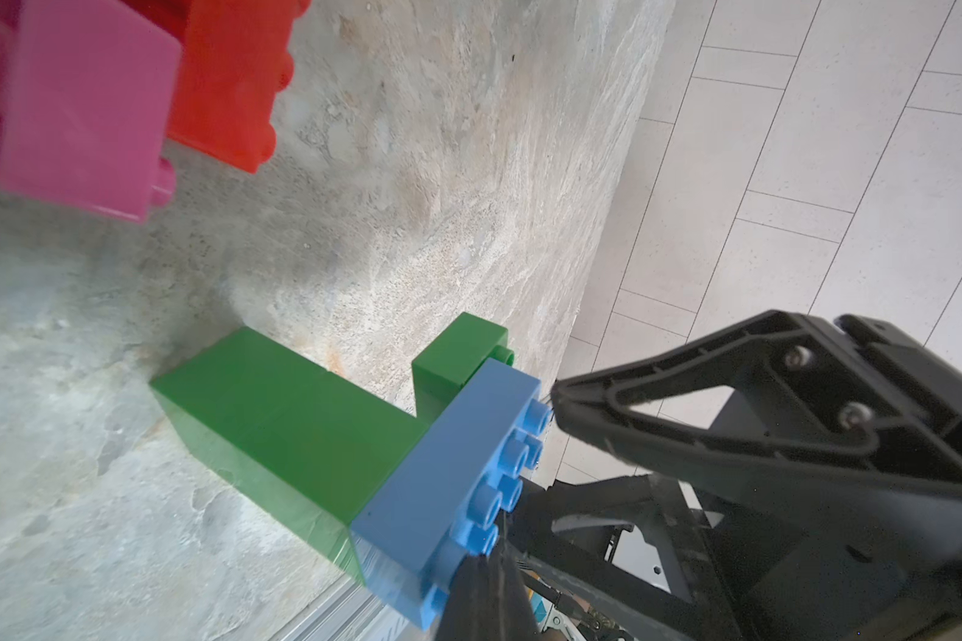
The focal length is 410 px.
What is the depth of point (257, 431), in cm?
10.5
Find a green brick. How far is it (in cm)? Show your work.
Location: (473, 339)
Edges: (414, 392), (502, 327)
Size in the image = √((502 - 414)² + (392 - 327)²) = 109 px
Actual size ≈ 3.6 cm
Distance = focal length · actual size / size in the image = 410 · 3.6 / 109 = 13.5 cm
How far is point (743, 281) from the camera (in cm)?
59.4
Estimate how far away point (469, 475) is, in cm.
10.2
